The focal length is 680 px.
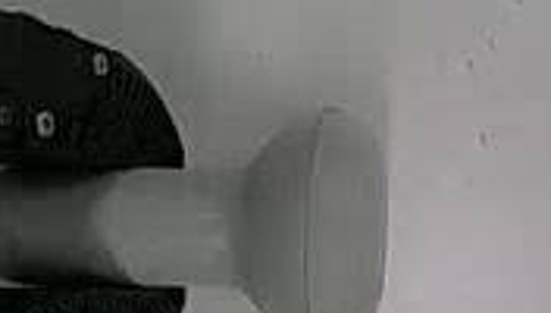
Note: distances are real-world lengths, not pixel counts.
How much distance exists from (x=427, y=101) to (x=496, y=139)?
0.118ft

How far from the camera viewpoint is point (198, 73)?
0.752 feet

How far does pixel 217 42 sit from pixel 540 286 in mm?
171

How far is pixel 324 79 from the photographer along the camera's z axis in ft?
0.796

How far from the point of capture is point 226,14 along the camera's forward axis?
23.1 centimetres

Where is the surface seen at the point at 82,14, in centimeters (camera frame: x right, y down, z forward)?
(-5.5, -4.1, 21.7)

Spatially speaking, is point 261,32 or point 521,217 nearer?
point 261,32

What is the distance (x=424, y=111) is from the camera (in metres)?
0.256

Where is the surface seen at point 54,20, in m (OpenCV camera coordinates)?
(-0.062, -0.039, 0.215)

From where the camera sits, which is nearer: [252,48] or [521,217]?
[252,48]

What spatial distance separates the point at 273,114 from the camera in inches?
9.37

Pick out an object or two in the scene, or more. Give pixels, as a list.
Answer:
- scanner (314, 226)

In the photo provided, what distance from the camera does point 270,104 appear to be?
237 mm

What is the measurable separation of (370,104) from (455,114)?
37mm

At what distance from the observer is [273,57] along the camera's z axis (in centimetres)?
23.6

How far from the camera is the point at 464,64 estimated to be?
261mm

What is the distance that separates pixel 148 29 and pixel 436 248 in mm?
132
